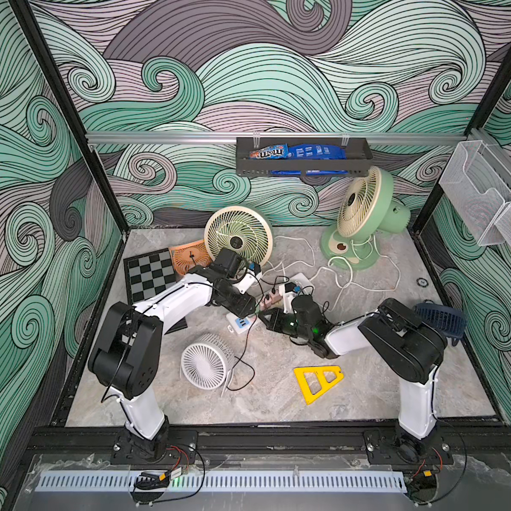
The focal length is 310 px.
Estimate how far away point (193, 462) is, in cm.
73.1
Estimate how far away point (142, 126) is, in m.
0.964
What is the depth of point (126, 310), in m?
0.497
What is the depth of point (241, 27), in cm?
77.4
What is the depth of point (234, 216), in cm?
98.7
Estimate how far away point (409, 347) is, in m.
0.517
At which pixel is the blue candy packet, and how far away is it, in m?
(303, 150), 0.932 m
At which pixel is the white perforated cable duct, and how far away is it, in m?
(46, 480), 0.712 m
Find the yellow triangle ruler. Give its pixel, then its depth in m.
(325, 386), 0.833 m
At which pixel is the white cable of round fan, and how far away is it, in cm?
(282, 266), 109.8 cm
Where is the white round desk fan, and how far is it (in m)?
(205, 364), 0.787 m
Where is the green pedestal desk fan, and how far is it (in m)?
(367, 211), 0.880 m
